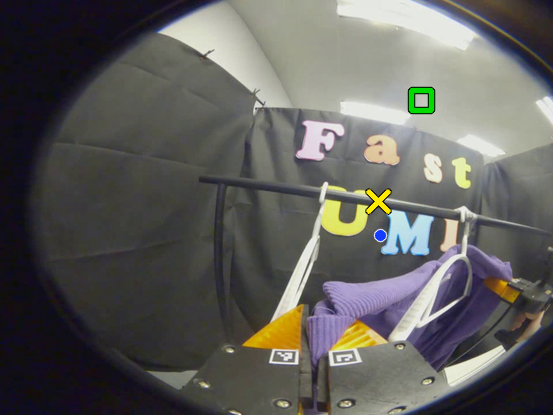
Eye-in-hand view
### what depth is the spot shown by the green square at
Around 159.9 centimetres.

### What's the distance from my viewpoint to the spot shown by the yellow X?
Looks like 29.1 centimetres.

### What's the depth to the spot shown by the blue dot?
The depth is 104.0 centimetres.

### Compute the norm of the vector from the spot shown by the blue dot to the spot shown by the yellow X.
Roughly 92.4 centimetres in a straight line.

